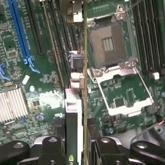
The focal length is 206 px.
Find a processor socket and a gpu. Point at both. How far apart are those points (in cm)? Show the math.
Processor socket: at (107, 44), depth ≈ 29.7 cm
Gpu: at (73, 111), depth ≈ 13.6 cm
Difference in the image plane ≈ 8.2 cm
Depth difference = 29.7 - 13.6 = 16.1 cm
Straight-line distance = sqrt(difference in the image plane^2 + depth difference^2) = sqrt(8.2^2 + 16.1^2) = 18.1 cm
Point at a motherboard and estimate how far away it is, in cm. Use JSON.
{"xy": [16, 66], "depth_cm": 28.8}
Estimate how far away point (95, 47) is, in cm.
29.3
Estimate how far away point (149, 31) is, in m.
0.30
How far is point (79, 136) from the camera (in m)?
0.13
